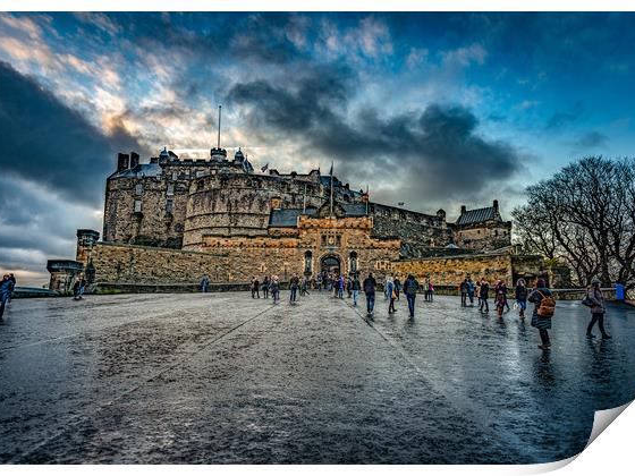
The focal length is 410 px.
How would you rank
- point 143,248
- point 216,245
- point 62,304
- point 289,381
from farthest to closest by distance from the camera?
point 216,245 > point 143,248 > point 62,304 > point 289,381

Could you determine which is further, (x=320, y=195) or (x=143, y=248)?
(x=320, y=195)

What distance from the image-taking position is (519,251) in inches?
1151

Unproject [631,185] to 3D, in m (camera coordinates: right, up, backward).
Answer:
(7.55, 1.27, -9.95)

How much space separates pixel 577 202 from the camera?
1703 centimetres

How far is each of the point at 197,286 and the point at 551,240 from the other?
21.5 meters

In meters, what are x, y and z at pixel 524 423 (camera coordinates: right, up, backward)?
(1.37, -1.23, -2.73)

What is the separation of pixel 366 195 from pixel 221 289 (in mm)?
23672

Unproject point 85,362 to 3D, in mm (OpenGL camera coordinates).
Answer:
(-2443, -1306, -4215)

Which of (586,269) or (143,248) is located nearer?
(586,269)

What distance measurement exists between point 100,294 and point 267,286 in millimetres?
8189

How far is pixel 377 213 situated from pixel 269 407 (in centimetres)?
4659

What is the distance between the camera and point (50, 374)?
3647 millimetres

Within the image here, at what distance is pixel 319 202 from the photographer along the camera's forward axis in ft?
160

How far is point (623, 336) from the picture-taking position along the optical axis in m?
7.09

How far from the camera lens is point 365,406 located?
2933mm

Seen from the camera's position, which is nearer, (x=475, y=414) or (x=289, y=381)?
(x=475, y=414)

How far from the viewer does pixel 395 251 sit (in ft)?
114

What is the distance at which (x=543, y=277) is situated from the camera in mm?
7819

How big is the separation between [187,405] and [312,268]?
31.9 m

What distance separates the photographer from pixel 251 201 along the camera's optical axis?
147ft

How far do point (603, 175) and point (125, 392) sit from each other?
1350cm

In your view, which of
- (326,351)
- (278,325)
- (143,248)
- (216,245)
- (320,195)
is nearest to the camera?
(326,351)
